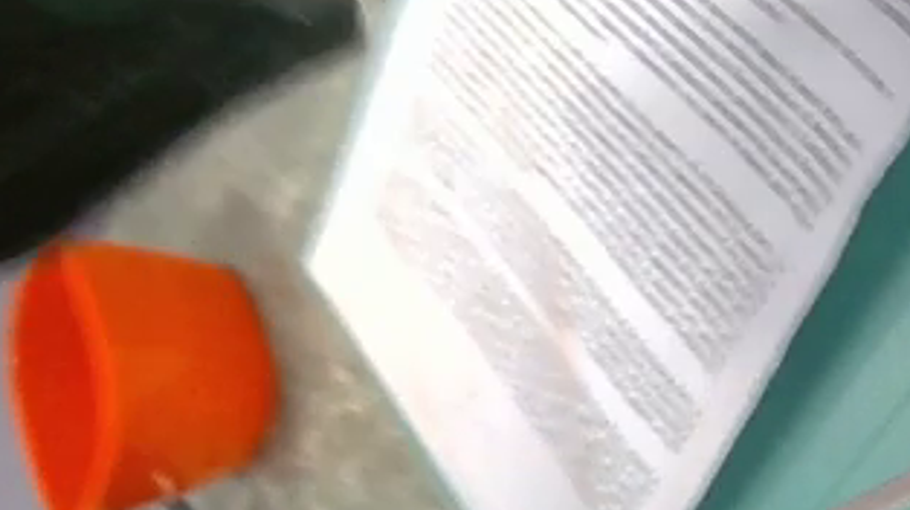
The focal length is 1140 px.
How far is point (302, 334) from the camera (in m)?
0.456
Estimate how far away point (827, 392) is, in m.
0.268
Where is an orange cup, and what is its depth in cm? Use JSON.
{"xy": [137, 349], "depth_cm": 42.9}
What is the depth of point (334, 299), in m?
0.432
